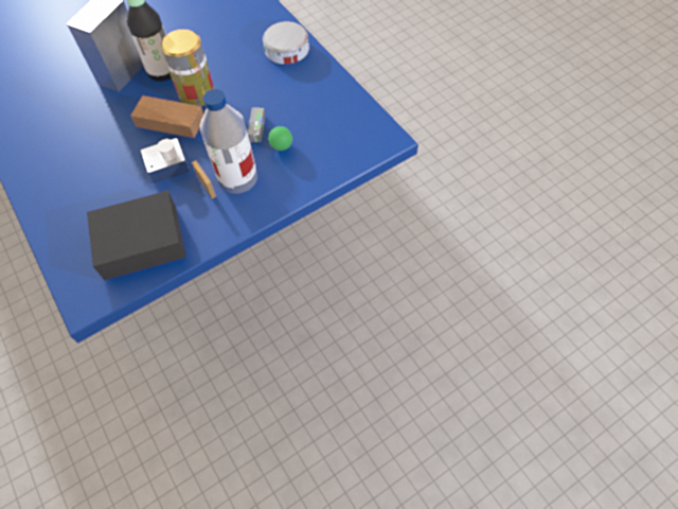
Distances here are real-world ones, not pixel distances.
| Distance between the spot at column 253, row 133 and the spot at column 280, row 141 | 2.3 inches |
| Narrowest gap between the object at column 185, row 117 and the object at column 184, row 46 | 0.6 inches |
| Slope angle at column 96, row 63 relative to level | 90 degrees |
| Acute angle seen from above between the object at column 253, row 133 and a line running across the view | 87 degrees |
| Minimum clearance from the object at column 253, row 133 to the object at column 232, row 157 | 1.8 inches |
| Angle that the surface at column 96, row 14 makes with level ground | 0 degrees |
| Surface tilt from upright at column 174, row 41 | 90 degrees |
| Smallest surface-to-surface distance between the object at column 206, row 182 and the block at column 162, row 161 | 0.8 inches |
